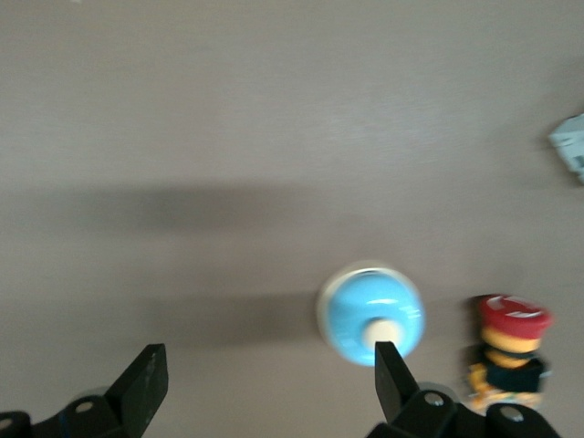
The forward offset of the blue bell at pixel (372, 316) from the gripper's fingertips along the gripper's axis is 4.0 cm.
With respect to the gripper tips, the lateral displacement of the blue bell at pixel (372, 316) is 5.7 cm to the right.
